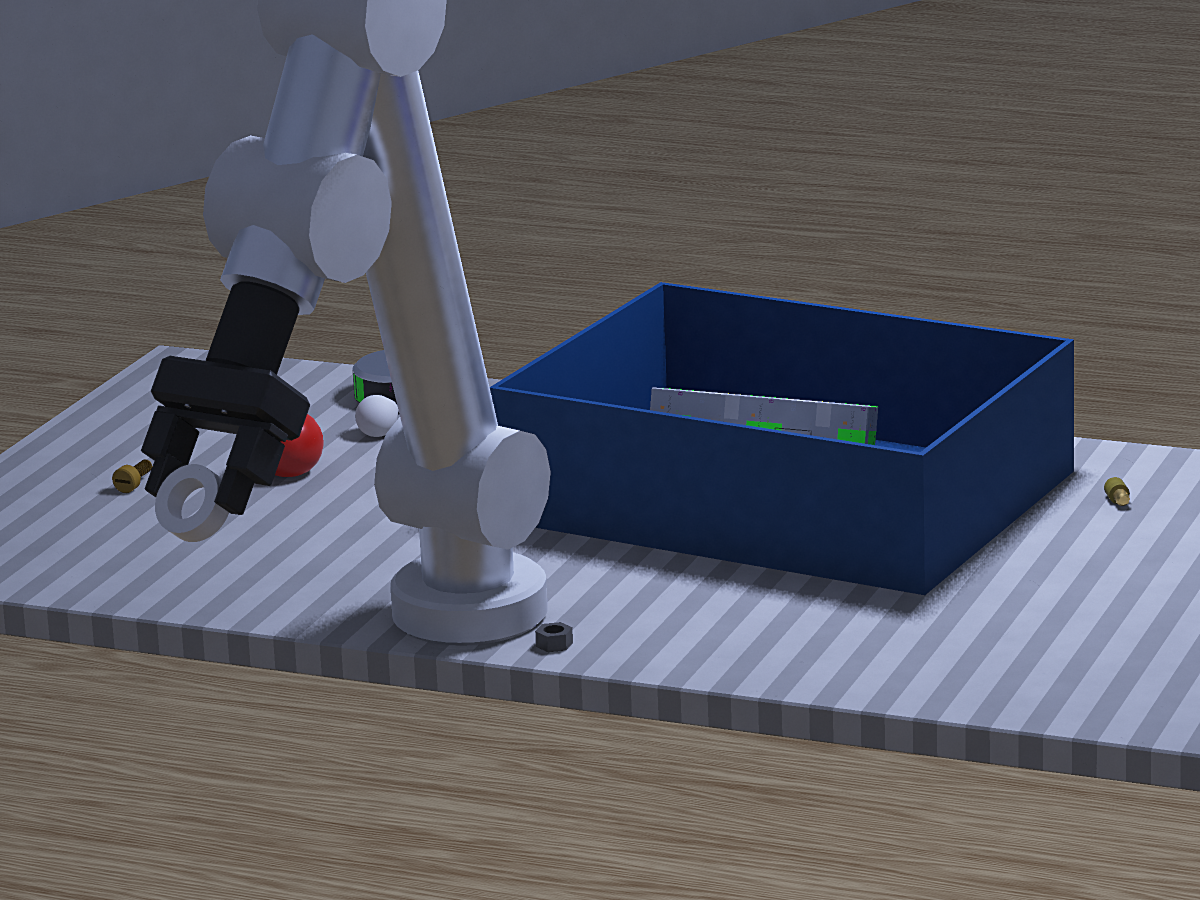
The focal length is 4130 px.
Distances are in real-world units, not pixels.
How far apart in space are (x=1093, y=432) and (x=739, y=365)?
2.124 meters

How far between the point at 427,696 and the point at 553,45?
8.733 ft

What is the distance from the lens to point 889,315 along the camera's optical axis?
358.3 cm

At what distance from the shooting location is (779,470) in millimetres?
3335

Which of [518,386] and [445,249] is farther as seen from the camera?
[518,386]

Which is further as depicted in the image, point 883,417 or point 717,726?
point 883,417

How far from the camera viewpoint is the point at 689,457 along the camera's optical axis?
3374mm

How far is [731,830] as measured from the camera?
460.1 cm

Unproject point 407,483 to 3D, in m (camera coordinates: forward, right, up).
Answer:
(3.234, -0.151, -0.026)

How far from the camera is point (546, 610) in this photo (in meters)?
3.291

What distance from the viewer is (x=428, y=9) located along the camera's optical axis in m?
3.035

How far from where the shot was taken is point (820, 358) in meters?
3.631

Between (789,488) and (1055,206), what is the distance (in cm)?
343.7

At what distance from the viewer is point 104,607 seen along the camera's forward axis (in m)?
3.351

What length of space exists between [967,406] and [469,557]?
54.6cm

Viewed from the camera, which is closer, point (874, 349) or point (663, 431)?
point (663, 431)

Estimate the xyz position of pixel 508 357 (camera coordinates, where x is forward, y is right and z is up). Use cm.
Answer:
(611.4, -13.5, 13.7)

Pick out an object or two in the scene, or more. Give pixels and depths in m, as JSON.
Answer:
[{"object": "box", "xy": [773, 413], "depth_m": 3.423}, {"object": "bolt", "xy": [130, 476], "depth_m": 3.580}]
